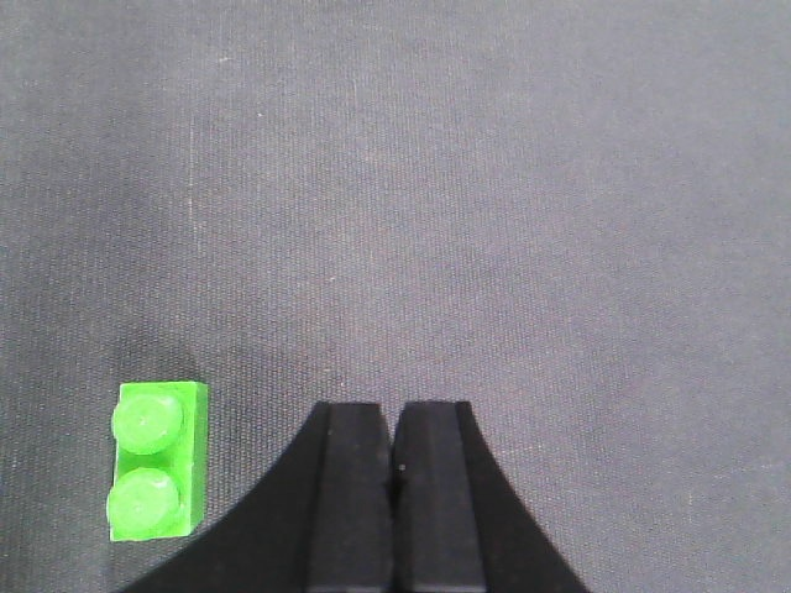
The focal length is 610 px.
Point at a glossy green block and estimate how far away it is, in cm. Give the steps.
Position in the image: (161, 419)
Endpoints: (154, 538), (160, 382)
Apparent size = sqrt((160 - 154)^2 + (538 - 382)^2) = 156 px
True size ≈ 6.0 cm
Distance from the camera = focal length * true size / apparent size = 610 * 6.0 / 156 = 23.5 cm
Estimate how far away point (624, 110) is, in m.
0.36
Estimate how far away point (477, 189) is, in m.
0.34
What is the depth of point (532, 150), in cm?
34.8
